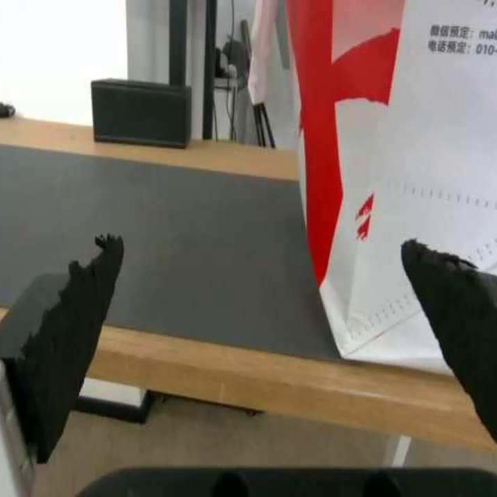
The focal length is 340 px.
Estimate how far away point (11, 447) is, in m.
0.065
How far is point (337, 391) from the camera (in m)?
0.235
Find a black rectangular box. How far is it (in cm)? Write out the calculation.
Position in the image: (141, 112)
Endpoints: (92, 109), (191, 116)
Apparent size = √((191 - 92)² + (116 - 109)²) = 99 px
Real size ≈ 21.0 cm
Depth = focal length × real size / apparent size = 340 × 21.0 / 99 = 72.1 cm
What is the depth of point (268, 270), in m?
0.366
